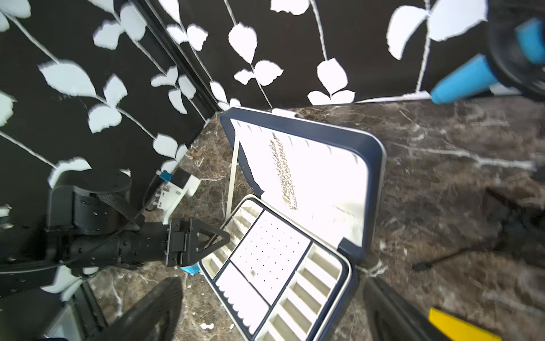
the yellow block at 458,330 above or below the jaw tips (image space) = Below.
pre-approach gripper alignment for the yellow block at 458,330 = 21.6 cm right, then 15.8 cm down.
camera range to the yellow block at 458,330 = 21.8 cm.
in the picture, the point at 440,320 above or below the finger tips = Below.
